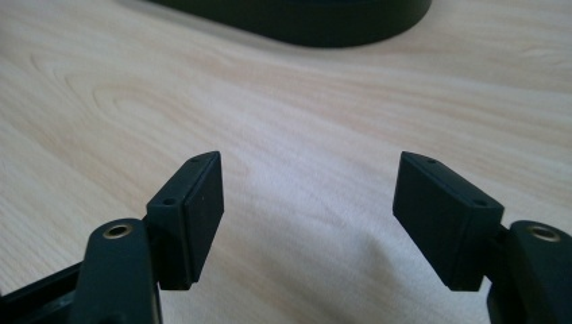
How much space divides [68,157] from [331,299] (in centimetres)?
15.2

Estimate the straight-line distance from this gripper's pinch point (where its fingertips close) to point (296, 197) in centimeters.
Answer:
2.3

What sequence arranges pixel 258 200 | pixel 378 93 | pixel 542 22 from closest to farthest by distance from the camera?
pixel 258 200, pixel 378 93, pixel 542 22

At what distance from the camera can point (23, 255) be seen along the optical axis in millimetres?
126

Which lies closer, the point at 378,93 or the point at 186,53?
the point at 378,93

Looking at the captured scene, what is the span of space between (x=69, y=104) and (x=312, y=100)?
0.493 feet

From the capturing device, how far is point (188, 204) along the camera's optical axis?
6.9 centimetres

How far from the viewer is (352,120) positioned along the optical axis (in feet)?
0.509

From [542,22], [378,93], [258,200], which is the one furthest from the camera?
[542,22]

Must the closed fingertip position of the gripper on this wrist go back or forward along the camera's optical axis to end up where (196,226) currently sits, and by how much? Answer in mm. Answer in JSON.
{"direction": "back", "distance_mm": 38}

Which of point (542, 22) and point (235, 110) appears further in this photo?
point (542, 22)

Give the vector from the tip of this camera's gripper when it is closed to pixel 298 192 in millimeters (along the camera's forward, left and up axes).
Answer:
(22, 3, -7)

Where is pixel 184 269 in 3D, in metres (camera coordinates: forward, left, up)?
(0.070, 0.024, -0.026)

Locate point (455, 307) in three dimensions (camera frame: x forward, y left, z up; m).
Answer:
(0.103, -0.060, -0.052)

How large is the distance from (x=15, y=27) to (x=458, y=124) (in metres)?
0.336

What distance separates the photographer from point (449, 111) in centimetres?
15.4

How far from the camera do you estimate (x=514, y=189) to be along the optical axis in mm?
127

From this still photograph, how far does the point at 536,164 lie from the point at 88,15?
32.3cm

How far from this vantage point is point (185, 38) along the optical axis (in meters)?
0.211

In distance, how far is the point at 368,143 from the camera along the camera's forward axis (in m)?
0.146

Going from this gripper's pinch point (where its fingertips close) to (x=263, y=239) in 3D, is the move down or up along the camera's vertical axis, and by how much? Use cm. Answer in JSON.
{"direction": "down", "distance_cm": 2.6}

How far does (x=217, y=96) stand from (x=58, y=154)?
9.2 centimetres

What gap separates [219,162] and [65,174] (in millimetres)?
106

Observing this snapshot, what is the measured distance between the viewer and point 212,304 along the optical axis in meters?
0.110

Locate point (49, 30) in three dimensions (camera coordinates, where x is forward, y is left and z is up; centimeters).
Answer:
(23.3, 18.9, 10.5)

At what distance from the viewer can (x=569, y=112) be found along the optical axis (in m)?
0.148

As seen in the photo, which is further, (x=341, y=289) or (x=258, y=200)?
(x=258, y=200)
